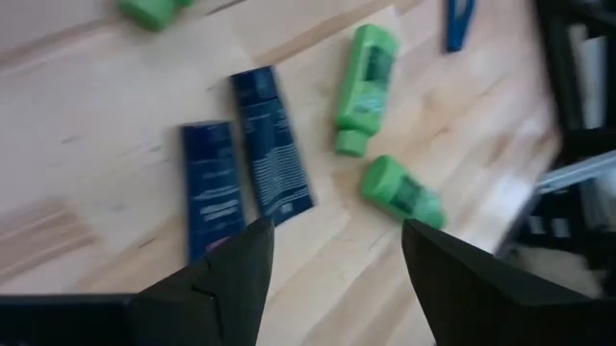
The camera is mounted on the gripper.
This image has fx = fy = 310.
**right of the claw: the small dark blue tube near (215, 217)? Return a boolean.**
False

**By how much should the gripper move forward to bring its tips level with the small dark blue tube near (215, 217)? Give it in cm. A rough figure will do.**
6

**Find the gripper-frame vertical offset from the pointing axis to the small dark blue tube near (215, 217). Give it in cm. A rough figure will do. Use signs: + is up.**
-3

